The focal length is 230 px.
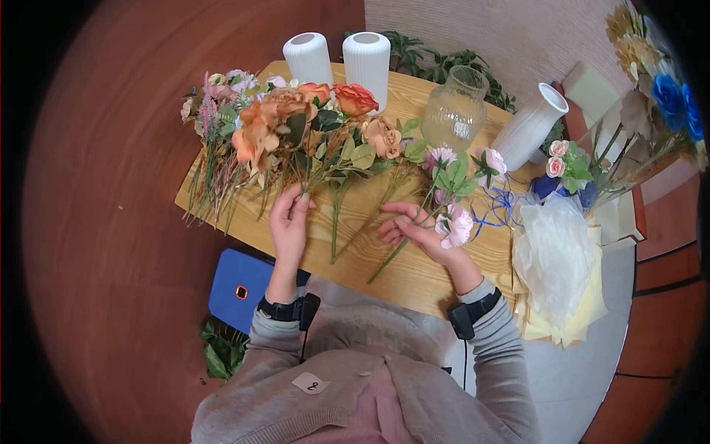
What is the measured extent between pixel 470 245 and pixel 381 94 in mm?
385

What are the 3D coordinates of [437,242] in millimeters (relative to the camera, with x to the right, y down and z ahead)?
(105, 29, 340)

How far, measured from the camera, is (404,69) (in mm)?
1449

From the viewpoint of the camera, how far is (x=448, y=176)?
1.150 ft

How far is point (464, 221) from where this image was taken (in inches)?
12.44

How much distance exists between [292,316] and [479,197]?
44.4cm

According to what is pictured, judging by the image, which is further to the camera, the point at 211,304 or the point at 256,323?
the point at 211,304

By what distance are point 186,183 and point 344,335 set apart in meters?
0.60

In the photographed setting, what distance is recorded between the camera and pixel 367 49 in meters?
0.34

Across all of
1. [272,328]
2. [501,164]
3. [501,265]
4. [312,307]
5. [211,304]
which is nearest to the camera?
[501,164]

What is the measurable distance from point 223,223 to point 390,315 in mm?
478

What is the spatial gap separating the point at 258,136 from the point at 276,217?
153 mm

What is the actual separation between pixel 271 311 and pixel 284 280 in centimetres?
6.4

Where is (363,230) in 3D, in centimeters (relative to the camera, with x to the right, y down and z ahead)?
(-1.1, 1.2, 43.0)

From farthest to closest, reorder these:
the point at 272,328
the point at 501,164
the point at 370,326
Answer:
1. the point at 370,326
2. the point at 272,328
3. the point at 501,164

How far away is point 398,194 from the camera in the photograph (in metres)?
0.46

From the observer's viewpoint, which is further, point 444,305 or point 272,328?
point 444,305

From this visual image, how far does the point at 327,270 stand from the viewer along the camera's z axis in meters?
0.41

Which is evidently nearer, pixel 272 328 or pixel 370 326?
pixel 272 328

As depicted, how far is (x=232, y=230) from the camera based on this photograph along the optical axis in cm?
44.5

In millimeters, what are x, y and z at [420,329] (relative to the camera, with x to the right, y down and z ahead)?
(131, 273, 532)

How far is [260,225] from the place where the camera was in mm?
443

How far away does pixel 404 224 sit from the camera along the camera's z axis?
36.4 cm
